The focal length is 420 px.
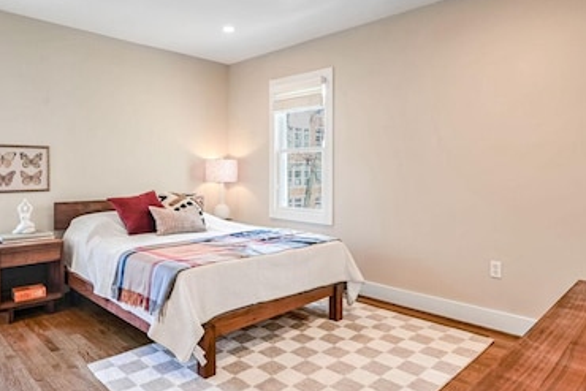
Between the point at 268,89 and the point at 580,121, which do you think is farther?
the point at 268,89

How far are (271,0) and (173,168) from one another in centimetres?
231

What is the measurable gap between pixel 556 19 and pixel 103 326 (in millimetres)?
4020

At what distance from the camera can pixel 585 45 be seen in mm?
2872

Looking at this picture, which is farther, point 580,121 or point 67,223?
point 67,223

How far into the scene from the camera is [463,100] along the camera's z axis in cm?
343

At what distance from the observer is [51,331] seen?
3.14m

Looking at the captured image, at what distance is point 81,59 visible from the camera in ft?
13.0

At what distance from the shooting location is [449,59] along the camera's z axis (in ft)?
11.4

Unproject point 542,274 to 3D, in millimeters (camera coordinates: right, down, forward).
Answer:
(1752, 551, 3130)

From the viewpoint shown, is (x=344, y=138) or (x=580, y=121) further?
(x=344, y=138)

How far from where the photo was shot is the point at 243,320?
277cm

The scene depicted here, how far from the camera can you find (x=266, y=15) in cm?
369

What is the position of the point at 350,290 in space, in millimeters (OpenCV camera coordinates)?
(462, 774, 3541)

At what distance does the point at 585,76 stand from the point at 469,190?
108cm

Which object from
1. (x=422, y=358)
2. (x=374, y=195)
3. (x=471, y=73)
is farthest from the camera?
(x=374, y=195)

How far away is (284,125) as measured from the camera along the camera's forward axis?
4920 millimetres

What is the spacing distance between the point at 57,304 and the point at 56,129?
1.63 meters

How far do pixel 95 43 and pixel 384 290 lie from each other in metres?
3.74

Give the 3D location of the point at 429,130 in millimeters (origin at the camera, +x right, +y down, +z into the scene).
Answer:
(1150, -562, 3628)

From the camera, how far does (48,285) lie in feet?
11.7

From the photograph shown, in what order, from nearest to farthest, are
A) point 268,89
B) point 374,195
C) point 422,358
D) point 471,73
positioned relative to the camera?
point 422,358
point 471,73
point 374,195
point 268,89

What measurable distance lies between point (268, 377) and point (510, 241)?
6.71 ft
